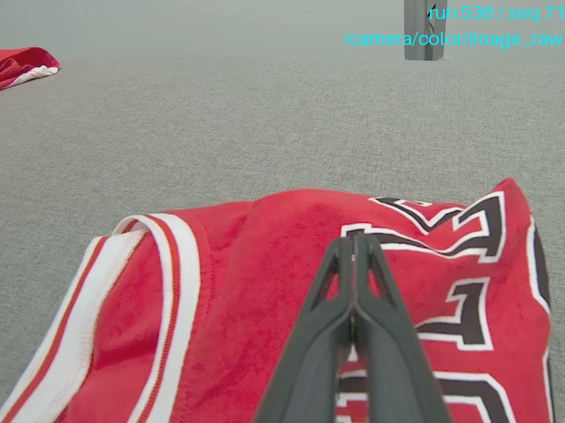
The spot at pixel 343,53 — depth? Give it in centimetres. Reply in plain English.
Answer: 67 centimetres or so.
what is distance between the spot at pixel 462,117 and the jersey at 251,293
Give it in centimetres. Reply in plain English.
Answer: Straight line: 22 centimetres.
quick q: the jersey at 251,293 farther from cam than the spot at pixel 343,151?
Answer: No.
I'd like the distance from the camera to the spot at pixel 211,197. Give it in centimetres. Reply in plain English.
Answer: I'd estimate 26 centimetres.
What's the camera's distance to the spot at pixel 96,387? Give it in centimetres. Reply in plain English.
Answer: I'd estimate 16 centimetres.
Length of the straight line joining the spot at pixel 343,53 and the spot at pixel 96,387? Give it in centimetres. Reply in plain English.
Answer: 64 centimetres or so.
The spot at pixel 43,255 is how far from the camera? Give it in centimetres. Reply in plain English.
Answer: The camera is 26 centimetres from the spot at pixel 43,255.
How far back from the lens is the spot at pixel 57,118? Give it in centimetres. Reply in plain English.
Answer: It's 39 centimetres away.
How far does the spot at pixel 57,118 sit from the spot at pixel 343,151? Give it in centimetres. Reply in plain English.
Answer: Around 28 centimetres, point to point.
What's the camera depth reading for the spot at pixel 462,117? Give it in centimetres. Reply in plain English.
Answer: I'd say 28 centimetres.
